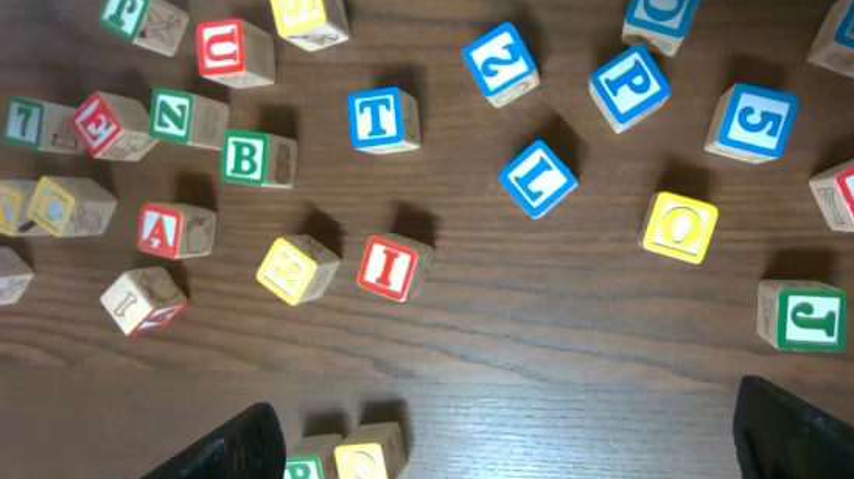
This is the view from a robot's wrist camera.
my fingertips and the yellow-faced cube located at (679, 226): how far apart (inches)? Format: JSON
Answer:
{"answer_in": 7.3}
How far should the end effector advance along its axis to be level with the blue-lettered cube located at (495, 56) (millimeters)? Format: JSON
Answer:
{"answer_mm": 206}
